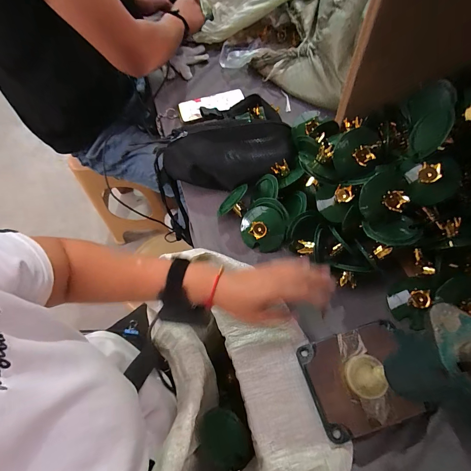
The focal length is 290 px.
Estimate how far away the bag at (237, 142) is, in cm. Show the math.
Edges: (165, 173), (288, 125)
Real span ~ 26.2 cm
Span in pixels = sqrt((288 - 165)**2 + (173 - 125)**2) = 132 px
Distance from the camera = focal length * real span / span in pixels = 290 * 26.2 / 132 = 57.6 cm
